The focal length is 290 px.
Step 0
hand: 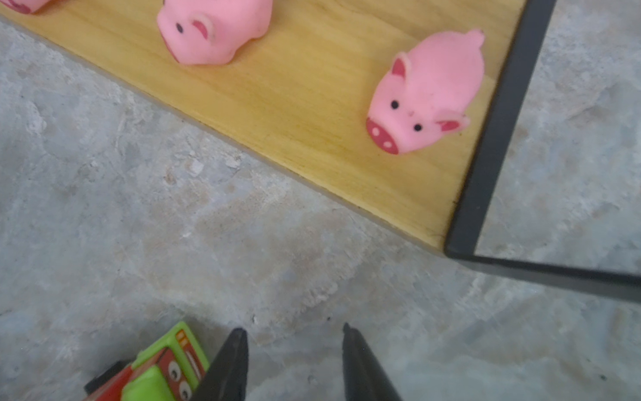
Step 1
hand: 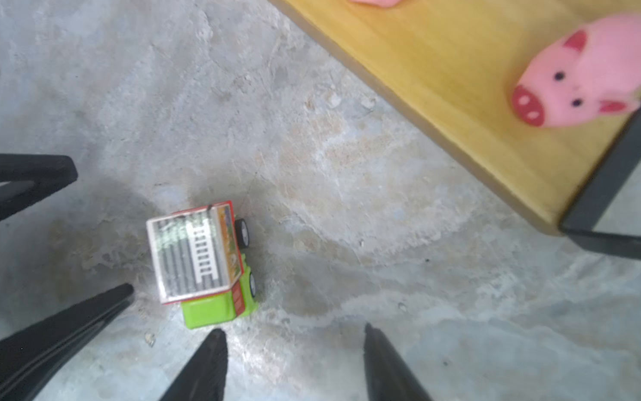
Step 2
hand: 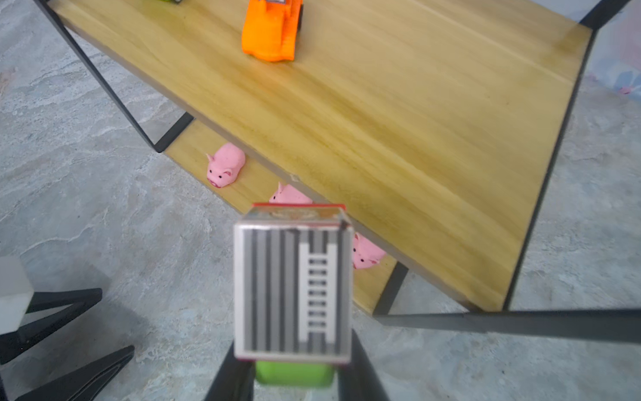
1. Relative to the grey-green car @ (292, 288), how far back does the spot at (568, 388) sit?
23.3 cm
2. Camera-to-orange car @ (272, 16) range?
14.1 cm
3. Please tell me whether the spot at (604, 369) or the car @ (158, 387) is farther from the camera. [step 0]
The spot at (604, 369)
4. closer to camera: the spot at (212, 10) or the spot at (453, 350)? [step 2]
The spot at (212, 10)
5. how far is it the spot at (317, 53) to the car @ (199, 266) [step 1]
10.6 cm
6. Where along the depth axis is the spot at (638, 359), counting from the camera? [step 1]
15.1 cm
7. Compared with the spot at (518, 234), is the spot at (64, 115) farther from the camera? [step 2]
Yes
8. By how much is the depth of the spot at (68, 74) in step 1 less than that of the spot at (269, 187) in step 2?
17.8 cm
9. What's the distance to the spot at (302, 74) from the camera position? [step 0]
12.3 cm
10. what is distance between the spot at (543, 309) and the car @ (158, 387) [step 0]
15.8 cm
